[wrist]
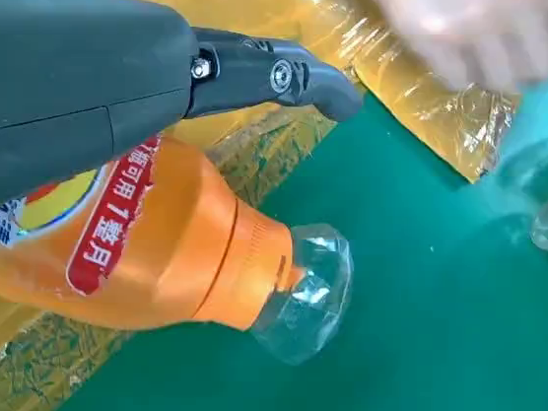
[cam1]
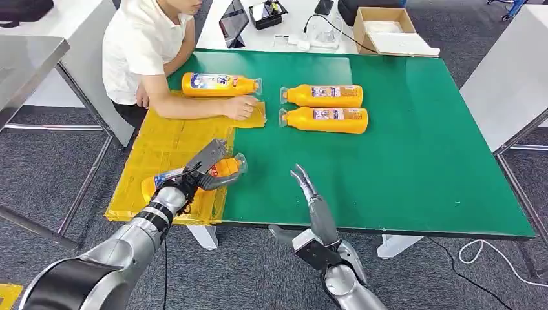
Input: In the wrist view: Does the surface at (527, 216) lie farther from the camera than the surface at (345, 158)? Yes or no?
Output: yes
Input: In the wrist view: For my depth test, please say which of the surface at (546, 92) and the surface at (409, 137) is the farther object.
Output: surface at (546, 92)
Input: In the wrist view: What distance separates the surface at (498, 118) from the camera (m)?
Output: 0.374
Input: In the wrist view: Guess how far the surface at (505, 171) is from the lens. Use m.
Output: 0.359
